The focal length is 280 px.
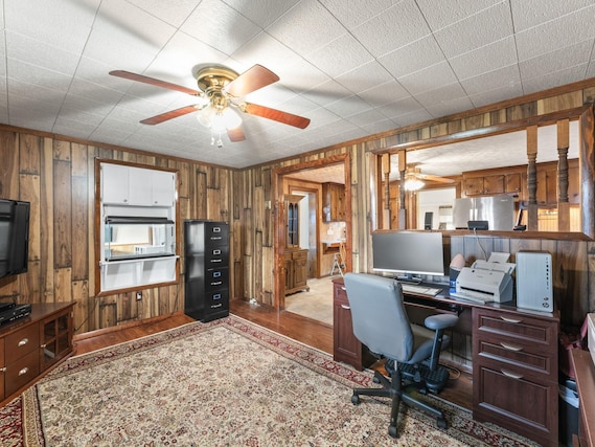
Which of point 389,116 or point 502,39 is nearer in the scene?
point 502,39

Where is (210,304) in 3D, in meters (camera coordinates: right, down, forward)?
(-1.25, 1.16, 3.95)

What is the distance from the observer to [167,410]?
2.06 metres

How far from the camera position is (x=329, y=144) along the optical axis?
3.65 m

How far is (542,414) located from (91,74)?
371 centimetres

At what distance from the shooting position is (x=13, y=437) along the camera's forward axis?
1.78 metres

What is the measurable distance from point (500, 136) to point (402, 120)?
56.3 inches

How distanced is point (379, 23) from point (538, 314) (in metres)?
2.02

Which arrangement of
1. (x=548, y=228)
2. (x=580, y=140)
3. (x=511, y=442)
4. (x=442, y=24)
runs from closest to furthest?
(x=442, y=24)
(x=511, y=442)
(x=580, y=140)
(x=548, y=228)

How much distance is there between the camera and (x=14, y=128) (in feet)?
9.42

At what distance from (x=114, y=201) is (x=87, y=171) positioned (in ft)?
1.53

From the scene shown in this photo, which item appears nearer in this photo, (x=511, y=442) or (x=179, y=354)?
(x=511, y=442)

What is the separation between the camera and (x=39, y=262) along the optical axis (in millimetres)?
3045

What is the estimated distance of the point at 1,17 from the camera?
1.35m

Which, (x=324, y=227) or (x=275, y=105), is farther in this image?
(x=324, y=227)

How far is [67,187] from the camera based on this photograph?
326 cm

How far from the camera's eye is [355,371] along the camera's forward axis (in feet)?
8.64

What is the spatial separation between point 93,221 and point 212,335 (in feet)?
6.84

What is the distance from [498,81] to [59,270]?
4.70m

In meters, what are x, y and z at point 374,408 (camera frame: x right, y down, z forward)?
(0.59, 1.41, 2.11)

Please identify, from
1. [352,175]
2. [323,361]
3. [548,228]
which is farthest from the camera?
[548,228]

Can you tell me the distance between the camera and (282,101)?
2352 millimetres

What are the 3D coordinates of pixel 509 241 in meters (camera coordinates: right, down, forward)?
(1.84, 0.15, 2.43)
